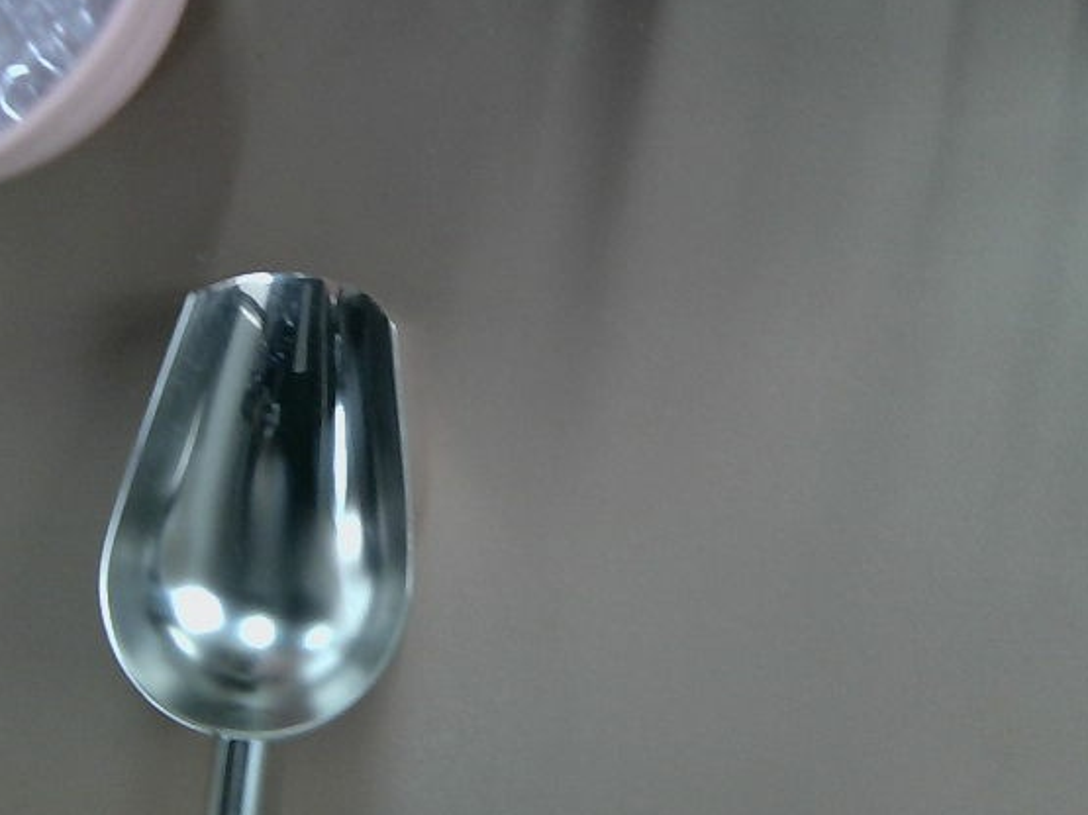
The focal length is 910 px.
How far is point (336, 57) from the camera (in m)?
0.31
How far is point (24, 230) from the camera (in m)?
0.31
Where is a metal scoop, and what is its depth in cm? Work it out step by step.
Position in the image: (265, 504)
Edge pixels: (100, 563), (410, 563)
Size in pixels = 410 - 100 = 310 px
Physical size ~ 9.7 cm
Distance = focal length * physical size / size in pixels = 910 * 9.7 / 310 = 28.5 cm
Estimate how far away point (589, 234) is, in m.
0.31
